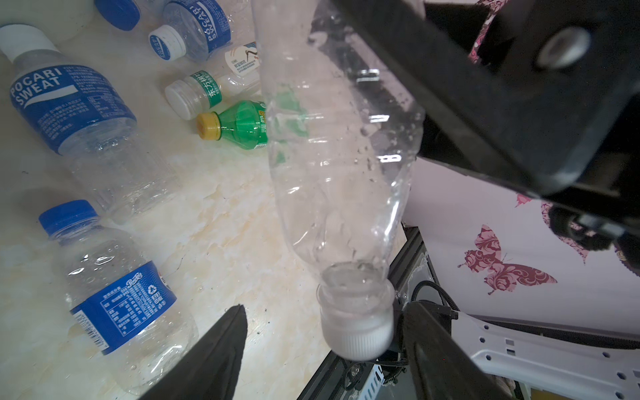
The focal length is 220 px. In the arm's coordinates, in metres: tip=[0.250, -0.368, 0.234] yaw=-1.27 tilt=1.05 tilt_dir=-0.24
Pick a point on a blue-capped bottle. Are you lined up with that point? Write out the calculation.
Blue-capped bottle: pixel (123, 304)
Spot straight below the gripper: (185, 298)
Error right in the image ≈ -0.055 m
Error up in the image ≈ 0.000 m
Image right, in the arm's axes = (cos(yaw), sin(yaw)) = (cos(-1.27), sin(-1.27)) = (0.296, -0.955)
Image up, in the arm's axes = (-sin(yaw), cos(yaw)) = (0.955, 0.296)
Move = error right · image right + error up · image up = -0.055 · (0.296, -0.955) + 0.000 · (0.955, 0.296) = (-0.016, 0.053) m
Target = tip + move = (0.250, -0.368) + (-0.016, 0.053) = (0.234, -0.315) m
Distance to move = √((-0.016)² + 0.053²) = 0.055 m
Lined up (within 0.02 m)? 0.055 ≥ 0.02, so no
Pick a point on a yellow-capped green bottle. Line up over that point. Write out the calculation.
Yellow-capped green bottle: pixel (238, 124)
Spot straight below the gripper: (185, 298)
Error right in the image ≈ 0.010 m
Error up in the image ≈ 0.190 m
Image right, in the arm's axes = (cos(yaw), sin(yaw)) = (cos(-1.27), sin(-1.27)) = (0.296, -0.955)
Image up, in the arm's axes = (-sin(yaw), cos(yaw)) = (0.955, 0.296)
Move = error right · image right + error up · image up = 0.010 · (0.296, -0.955) + 0.190 · (0.955, 0.296) = (0.184, 0.047) m
Target = tip + move = (0.250, -0.368) + (0.184, 0.047) = (0.434, -0.321) m
Distance to move = √(0.184² + 0.047²) = 0.190 m
Lined up already (within 0.02 m)? 0.190 ≥ 0.02, so no
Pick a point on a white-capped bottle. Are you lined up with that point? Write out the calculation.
White-capped bottle: pixel (194, 93)
Spot straight below the gripper: (185, 298)
Error right in the image ≈ -0.042 m (measured in the arm's xy plane; from this camera angle, the point appears right of the landing spot)
Error up in the image ≈ 0.208 m
Image right, in the arm's axes = (cos(yaw), sin(yaw)) = (cos(-1.27), sin(-1.27)) = (0.296, -0.955)
Image up, in the arm's axes = (-sin(yaw), cos(yaw)) = (0.955, 0.296)
Move = error right · image right + error up · image up = -0.042 · (0.296, -0.955) + 0.208 · (0.955, 0.296) = (0.186, 0.102) m
Target = tip + move = (0.250, -0.368) + (0.186, 0.102) = (0.436, -0.266) m
Distance to move = √(0.186² + 0.102²) = 0.212 m
Lined up (within 0.02 m)? 0.212 ≥ 0.02, so no
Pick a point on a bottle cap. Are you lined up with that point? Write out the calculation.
Bottle cap: pixel (165, 39)
Spot straight below the gripper: (185, 298)
Error right in the image ≈ -0.082 m
Error up in the image ≈ 0.249 m
Image right, in the arm's axes = (cos(yaw), sin(yaw)) = (cos(-1.27), sin(-1.27)) = (0.296, -0.955)
Image up, in the arm's axes = (-sin(yaw), cos(yaw)) = (0.955, 0.296)
Move = error right · image right + error up · image up = -0.082 · (0.296, -0.955) + 0.249 · (0.955, 0.296) = (0.214, 0.152) m
Target = tip + move = (0.250, -0.368) + (0.214, 0.152) = (0.464, -0.216) m
Distance to move = √(0.214² + 0.152²) = 0.262 m
Lined up (within 0.02 m)? 0.262 ≥ 0.02, so no
